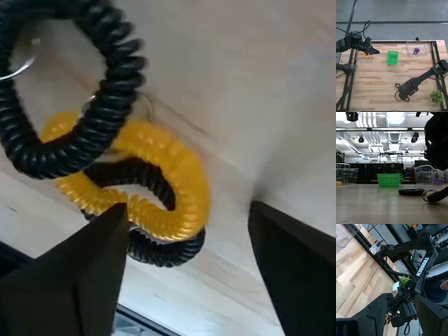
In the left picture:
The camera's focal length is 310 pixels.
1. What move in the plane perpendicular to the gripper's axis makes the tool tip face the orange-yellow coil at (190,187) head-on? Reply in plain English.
You'd go 0.003 m left and 0.018 m up.
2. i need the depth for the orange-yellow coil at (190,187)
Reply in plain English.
Maybe 0.091 m.
